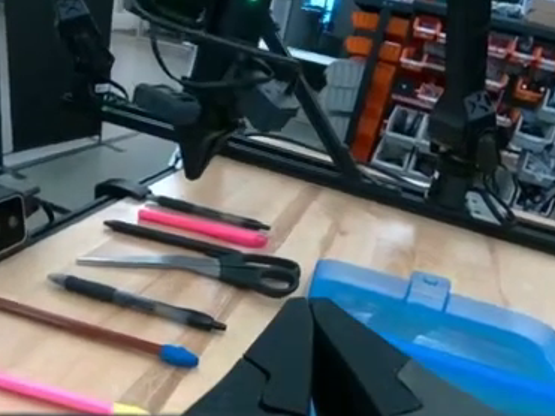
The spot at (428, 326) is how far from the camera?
Close to 0.43 m.
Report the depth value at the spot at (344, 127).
Looks like 2.55 m.
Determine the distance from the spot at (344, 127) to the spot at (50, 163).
About 1.62 m.
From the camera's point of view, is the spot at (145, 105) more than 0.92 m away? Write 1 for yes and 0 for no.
0
